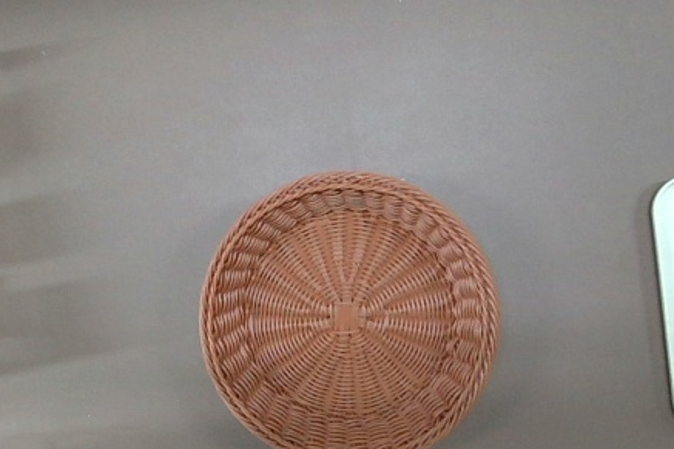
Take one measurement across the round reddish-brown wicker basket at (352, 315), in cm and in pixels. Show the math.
True size ~ 28.8 cm
Edges: (201, 320), (498, 320)
Size in pixels = 498 - 201 = 297 px
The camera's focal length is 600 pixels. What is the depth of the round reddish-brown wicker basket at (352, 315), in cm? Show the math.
Distance from the camera = focal length * true size / size in pixels = 600 * 28.8 / 297 = 58.2 cm
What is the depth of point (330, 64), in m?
0.619
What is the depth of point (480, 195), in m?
0.617
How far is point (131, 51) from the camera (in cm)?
63.4
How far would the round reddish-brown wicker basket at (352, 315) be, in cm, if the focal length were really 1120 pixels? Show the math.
Distance from the camera = focal length * true size / size in pixels = 1120 * 28.8 / 297 = 108.6 cm
